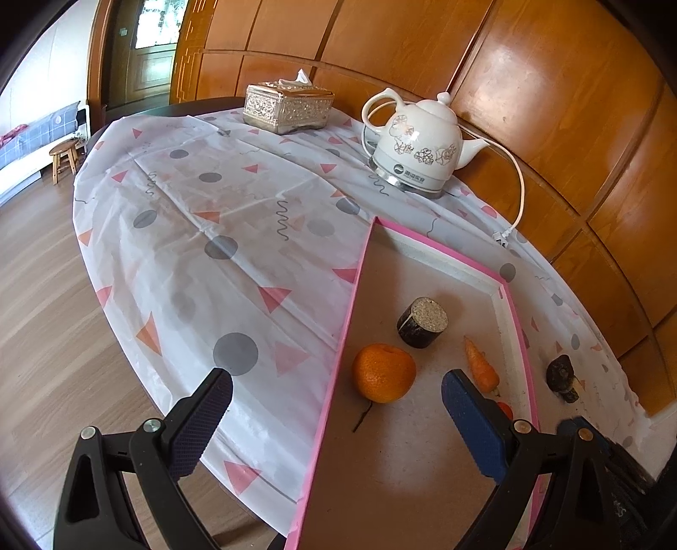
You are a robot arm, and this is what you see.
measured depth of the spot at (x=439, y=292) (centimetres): 26.2
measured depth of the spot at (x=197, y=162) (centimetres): 29.9
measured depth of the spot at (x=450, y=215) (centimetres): 37.4
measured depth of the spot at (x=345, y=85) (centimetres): 51.2
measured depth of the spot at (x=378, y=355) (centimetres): 15.3
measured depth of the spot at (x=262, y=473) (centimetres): 13.3
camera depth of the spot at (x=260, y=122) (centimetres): 42.5
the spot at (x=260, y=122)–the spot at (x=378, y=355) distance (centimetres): 50.6
